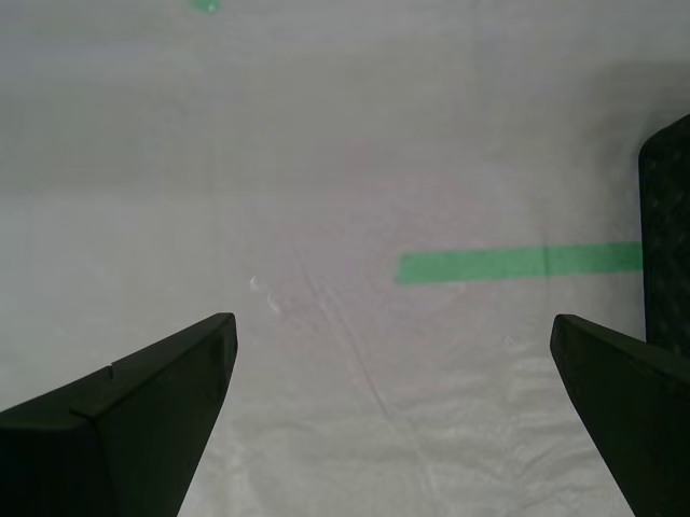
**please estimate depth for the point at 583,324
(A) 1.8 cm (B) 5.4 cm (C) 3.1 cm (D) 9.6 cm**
D

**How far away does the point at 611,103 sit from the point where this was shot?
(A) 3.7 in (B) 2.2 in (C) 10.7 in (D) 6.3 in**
C

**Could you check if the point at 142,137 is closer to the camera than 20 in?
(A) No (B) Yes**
B

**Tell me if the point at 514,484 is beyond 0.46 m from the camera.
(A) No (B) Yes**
A

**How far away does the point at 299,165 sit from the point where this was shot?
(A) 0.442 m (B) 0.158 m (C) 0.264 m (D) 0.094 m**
C

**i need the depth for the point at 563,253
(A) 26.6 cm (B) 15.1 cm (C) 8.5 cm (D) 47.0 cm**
A

